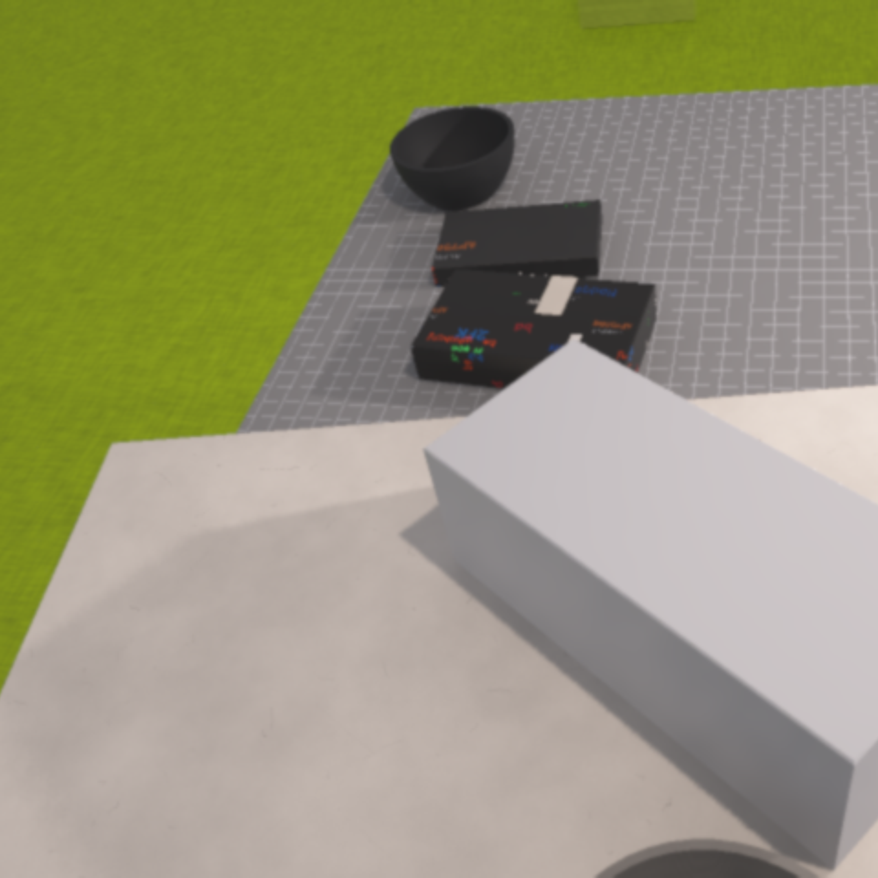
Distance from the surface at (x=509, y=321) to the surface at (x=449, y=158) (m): 0.217
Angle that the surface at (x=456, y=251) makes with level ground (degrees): 0
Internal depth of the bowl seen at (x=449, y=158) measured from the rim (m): 0.037
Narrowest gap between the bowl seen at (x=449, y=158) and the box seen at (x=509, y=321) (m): 0.088
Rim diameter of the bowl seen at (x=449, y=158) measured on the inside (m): 0.077
